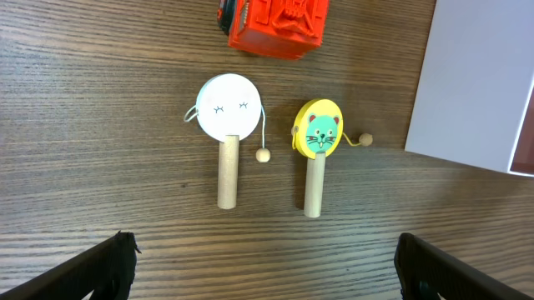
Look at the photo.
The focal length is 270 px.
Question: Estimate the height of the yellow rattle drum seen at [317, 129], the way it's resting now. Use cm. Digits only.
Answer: 2.2

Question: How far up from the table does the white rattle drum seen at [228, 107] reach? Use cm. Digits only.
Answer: 1.9

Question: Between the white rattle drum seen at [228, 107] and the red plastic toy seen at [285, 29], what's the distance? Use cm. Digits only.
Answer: 7.0

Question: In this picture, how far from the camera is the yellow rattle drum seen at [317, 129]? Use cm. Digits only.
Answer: 21.8

